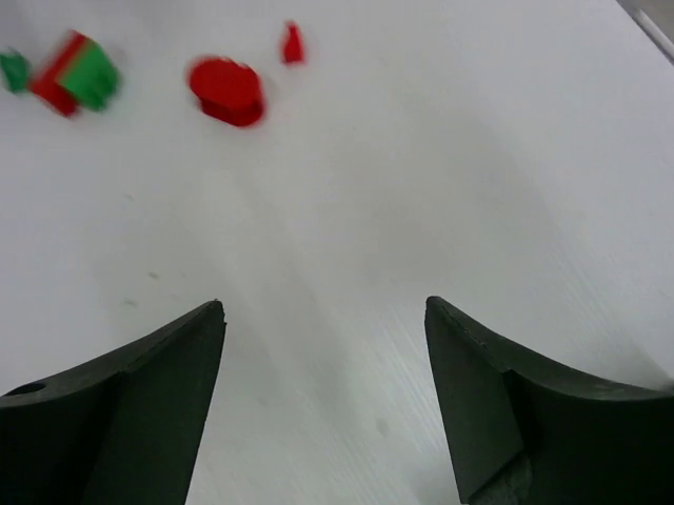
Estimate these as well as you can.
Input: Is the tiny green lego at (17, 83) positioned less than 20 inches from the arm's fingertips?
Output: Yes
